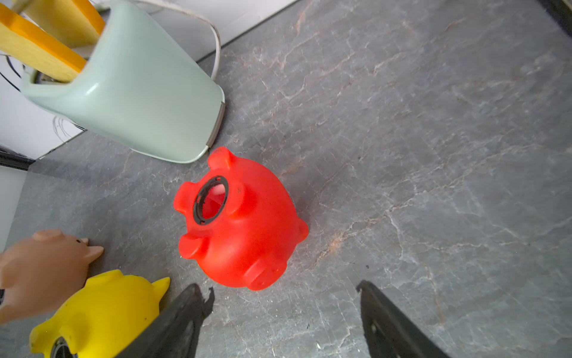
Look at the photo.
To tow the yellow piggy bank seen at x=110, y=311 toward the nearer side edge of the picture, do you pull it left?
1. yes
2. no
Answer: 1
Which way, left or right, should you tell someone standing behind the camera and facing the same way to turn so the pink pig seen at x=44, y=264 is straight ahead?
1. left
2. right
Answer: 1
